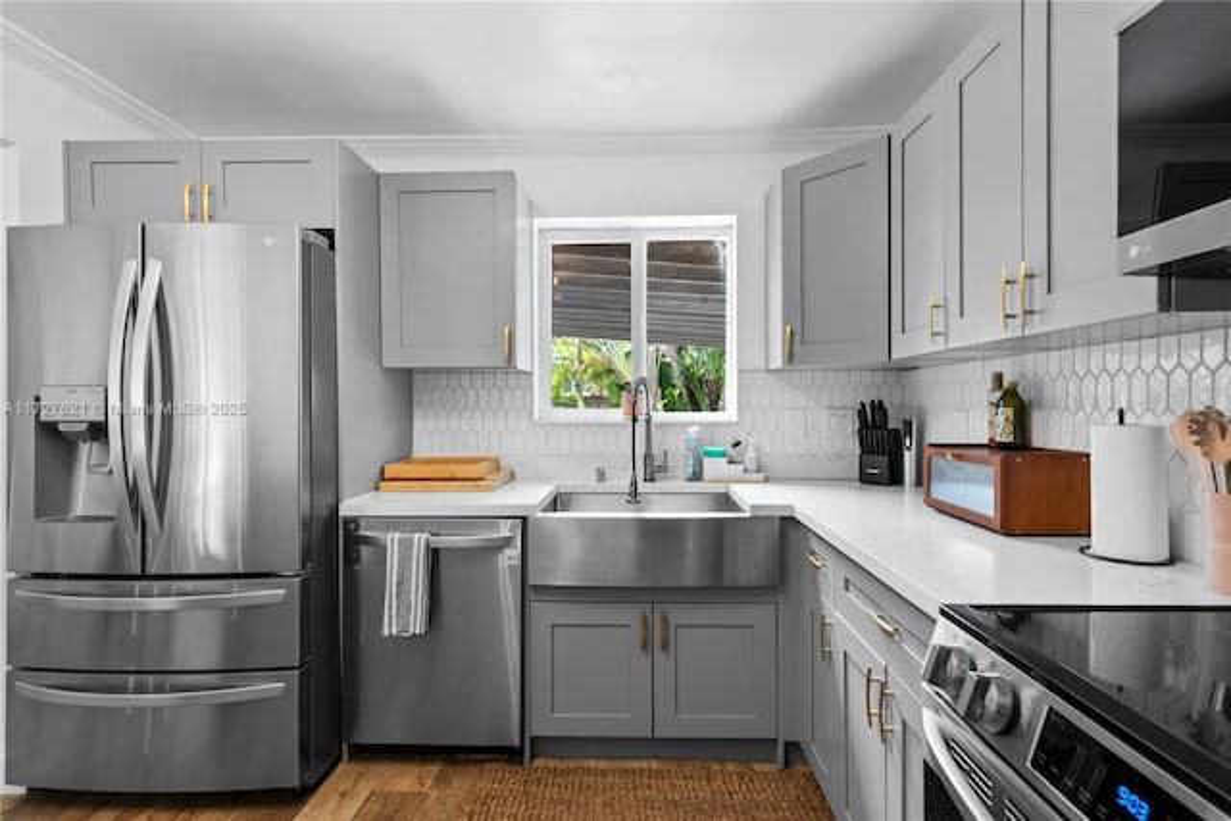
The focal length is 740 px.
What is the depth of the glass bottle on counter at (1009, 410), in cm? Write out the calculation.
Edge pixels: (1011, 380), (1010, 447)
Real size ≈ 20.8 cm
Size in pixels = sqrt((1011 - 1010)^2 + (447 - 380)^2) = 67 px
Distance = focal length * real size / size in pixels = 740 * 20.8 / 67 = 229.7 cm
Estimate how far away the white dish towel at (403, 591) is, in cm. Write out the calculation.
Edge pixels: (409, 531), (404, 637)
Real size ≈ 35.7 cm
Size in pixels = sqrt((409 - 404)^2 + (637 - 531)^2) = 106 px
Distance = focal length * real size / size in pixels = 740 * 35.7 / 106 = 249.2 cm
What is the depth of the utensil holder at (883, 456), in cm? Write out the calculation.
Edge pixels: (880, 428), (880, 485)
Real size ≈ 23.7 cm
Size in pixels = 485 - 428 = 57 px
Distance = focal length * real size / size in pixels = 740 * 23.7 / 57 = 307.7 cm
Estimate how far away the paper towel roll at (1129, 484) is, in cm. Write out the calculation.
Edge pixels: (1131, 423), (1129, 562)
Real size ≈ 28.4 cm
Size in pixels = sqrt((1131 - 1129)^2 + (562 - 423)^2) = 139 px
Distance = focal length * real size / size in pixels = 740 * 28.4 / 139 = 151.2 cm
